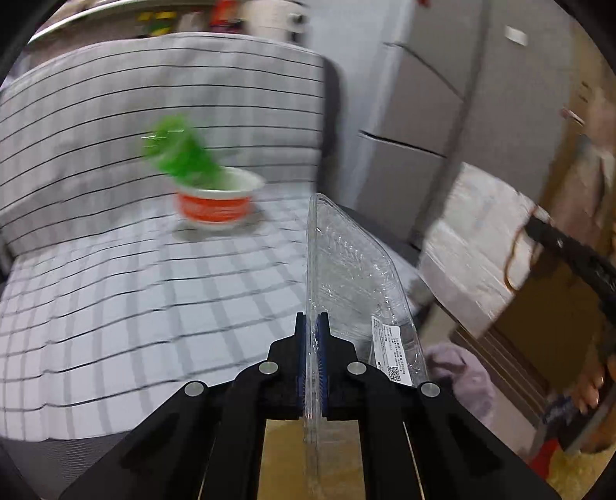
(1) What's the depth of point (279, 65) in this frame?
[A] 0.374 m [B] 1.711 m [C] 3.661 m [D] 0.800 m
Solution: A
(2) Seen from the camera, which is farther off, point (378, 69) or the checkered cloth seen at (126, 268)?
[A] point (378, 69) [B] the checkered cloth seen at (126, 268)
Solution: A
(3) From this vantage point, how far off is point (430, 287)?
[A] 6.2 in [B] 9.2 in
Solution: B
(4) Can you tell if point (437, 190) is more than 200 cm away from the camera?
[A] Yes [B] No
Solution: B
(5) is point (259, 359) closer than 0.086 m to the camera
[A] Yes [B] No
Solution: B
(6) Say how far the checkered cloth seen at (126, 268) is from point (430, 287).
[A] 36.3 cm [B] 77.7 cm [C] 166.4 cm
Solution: A
